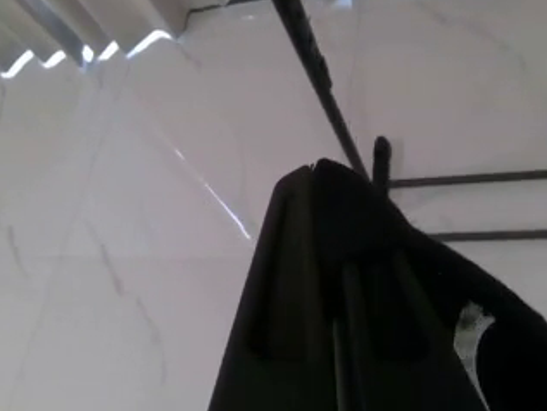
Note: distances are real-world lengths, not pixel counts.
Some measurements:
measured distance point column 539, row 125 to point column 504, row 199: 0.2m
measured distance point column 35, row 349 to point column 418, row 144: 1.1m
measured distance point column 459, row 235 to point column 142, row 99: 1.1m
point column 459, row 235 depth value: 1.2m
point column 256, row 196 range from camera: 1.5m
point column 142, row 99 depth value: 1.8m
